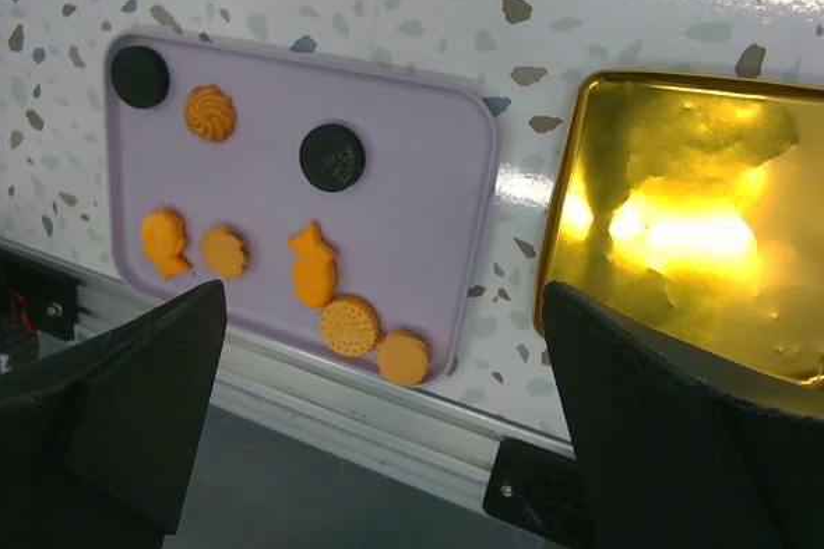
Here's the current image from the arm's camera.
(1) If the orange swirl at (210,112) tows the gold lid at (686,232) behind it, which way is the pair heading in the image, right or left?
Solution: Left
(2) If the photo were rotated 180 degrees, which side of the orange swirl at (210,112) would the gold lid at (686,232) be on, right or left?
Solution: Left
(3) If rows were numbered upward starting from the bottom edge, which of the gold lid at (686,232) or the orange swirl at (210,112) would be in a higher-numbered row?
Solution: The orange swirl
